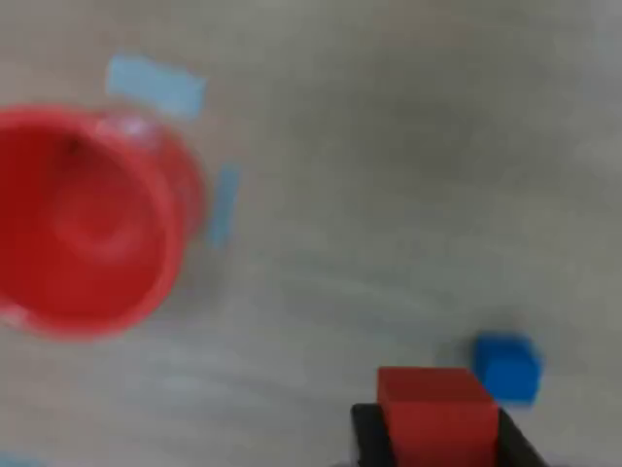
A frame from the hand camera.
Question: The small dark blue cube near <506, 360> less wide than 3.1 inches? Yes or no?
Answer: yes

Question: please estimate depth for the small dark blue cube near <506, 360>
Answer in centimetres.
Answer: roughly 28.3 centimetres

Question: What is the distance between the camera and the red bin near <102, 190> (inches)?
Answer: roughly 11.4 inches

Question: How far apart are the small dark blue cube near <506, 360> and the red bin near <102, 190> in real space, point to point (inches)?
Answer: roughly 8.3 inches

